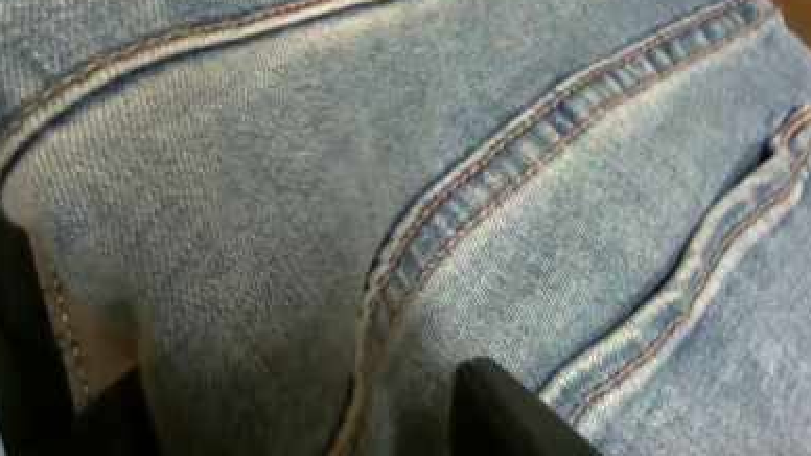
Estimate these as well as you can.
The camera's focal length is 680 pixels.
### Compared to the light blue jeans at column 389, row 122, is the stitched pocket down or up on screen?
down

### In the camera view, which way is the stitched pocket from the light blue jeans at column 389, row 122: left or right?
right

